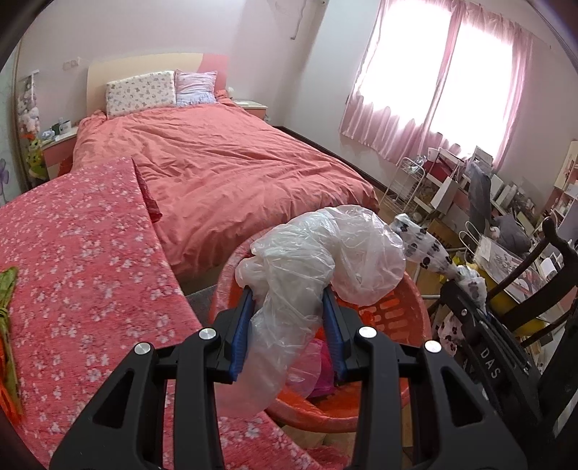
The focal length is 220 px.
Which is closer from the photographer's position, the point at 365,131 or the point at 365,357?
the point at 365,357

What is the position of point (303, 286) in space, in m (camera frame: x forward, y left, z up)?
(0.106, -0.008, -0.024)

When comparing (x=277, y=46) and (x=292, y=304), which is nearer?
(x=292, y=304)

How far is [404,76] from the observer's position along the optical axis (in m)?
1.612

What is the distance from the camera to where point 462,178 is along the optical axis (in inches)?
52.80

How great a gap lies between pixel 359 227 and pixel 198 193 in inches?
27.27

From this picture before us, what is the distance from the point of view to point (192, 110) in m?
1.556

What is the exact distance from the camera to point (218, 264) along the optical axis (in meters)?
0.647

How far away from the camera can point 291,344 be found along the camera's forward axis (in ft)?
0.321

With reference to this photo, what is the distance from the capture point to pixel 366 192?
43.84 inches

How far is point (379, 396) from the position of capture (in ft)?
0.153

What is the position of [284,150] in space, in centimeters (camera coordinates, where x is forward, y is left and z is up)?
(121.5, 2.4, 49.4)

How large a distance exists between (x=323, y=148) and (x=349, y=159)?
0.414m

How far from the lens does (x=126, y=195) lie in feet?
0.884

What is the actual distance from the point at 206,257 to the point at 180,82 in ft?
6.481

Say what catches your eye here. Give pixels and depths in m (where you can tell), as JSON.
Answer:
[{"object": "floral red cover", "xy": [80, 260]}, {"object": "salmon quilt", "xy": [224, 166], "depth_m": 0.903}, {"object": "crumpled clear plastic bag", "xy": [322, 253]}, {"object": "orange basket", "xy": [415, 318], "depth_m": 0.258}]

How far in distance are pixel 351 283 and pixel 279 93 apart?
3219 mm

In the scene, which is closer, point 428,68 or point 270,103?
point 428,68
